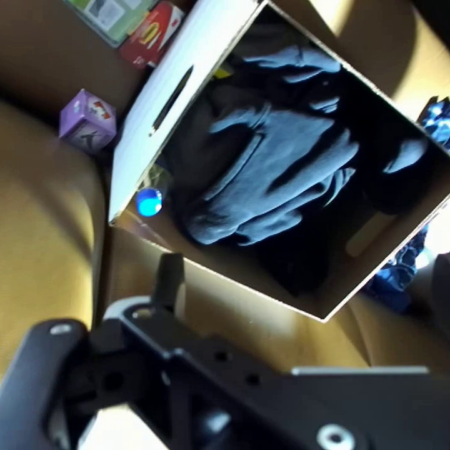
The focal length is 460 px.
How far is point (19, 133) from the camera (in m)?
0.614
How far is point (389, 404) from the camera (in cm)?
8.8
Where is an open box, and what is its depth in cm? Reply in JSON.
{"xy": [154, 118], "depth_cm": 60.0}
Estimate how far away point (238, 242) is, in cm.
70.3
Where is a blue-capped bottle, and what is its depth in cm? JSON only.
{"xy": [148, 202], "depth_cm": 59.7}
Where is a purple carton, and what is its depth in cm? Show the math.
Location: (87, 122)
Edges: (63, 108), (114, 137)
Apparent size = √((114 − 63)² + (137 − 108)²) = 59 px
Real size ≈ 8.9 cm
Distance = focal length × real size ÷ apparent size = 460 × 8.9 ÷ 59 = 69.4 cm
